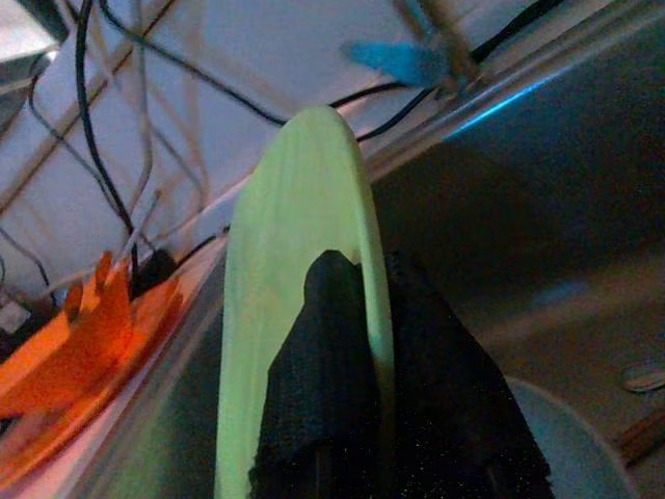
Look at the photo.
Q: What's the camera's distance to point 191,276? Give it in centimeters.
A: ~44.0cm
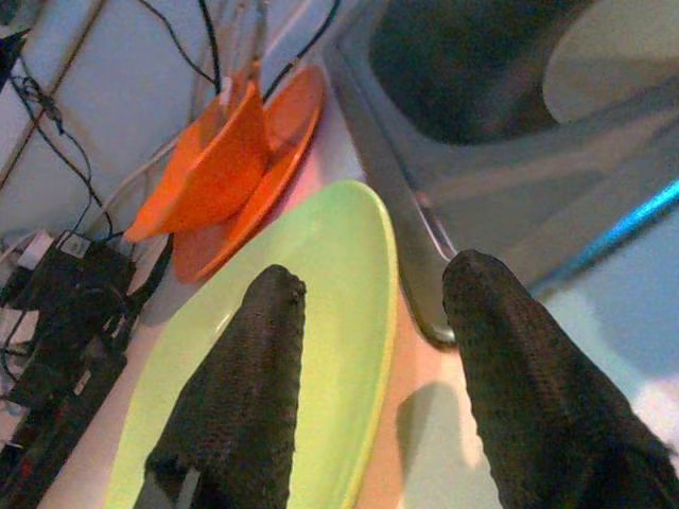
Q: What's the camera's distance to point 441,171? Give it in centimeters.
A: ~19.9cm
